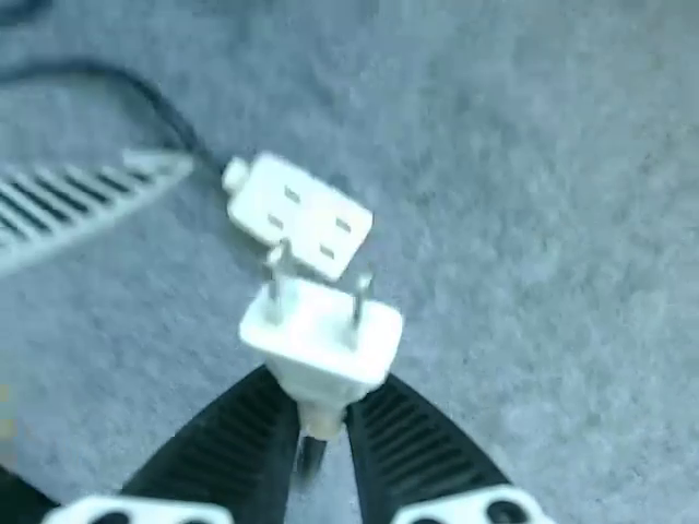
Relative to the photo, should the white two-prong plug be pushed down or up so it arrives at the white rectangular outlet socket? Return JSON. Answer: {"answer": "up"}
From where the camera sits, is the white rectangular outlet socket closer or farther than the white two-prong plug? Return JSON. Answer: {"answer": "farther"}
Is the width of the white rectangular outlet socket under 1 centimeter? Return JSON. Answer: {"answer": false}
